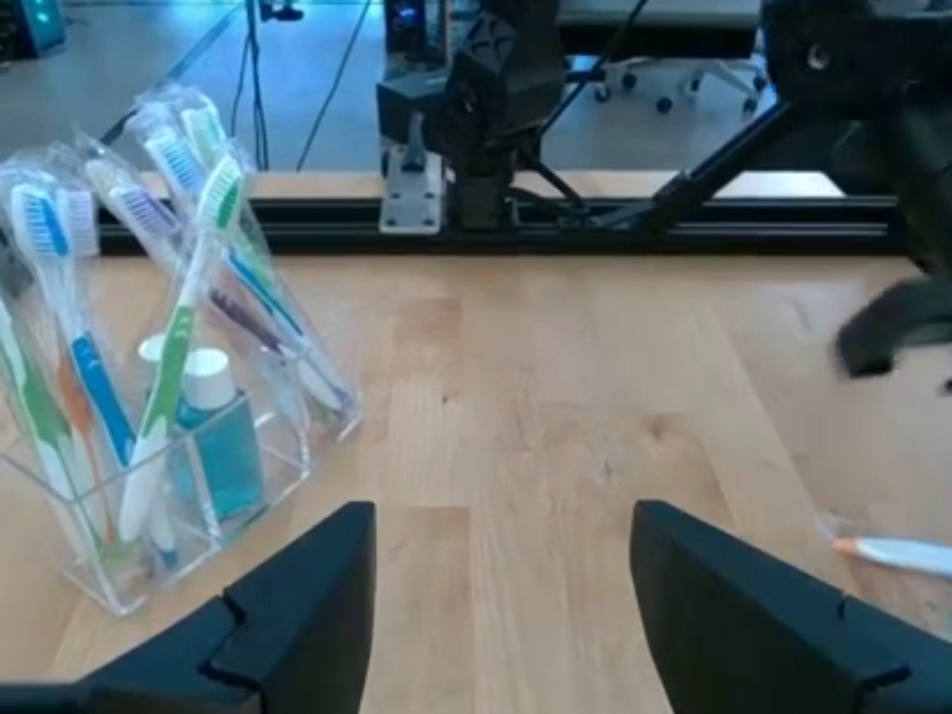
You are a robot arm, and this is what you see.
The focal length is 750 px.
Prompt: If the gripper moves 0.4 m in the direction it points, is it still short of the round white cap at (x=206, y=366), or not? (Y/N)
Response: N

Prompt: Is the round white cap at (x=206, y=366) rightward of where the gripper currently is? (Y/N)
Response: N

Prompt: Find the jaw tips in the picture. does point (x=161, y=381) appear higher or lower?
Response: Higher

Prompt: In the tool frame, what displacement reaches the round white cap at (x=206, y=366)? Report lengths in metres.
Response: Left 0.113 m / down 0.049 m / forward 0.228 m

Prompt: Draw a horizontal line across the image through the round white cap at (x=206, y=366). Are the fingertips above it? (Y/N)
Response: N

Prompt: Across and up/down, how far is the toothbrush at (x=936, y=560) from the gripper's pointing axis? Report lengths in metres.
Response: Right 0.240 m / down 0.147 m

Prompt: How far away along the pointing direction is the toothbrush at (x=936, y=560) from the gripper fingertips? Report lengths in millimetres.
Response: Roughly 222 mm

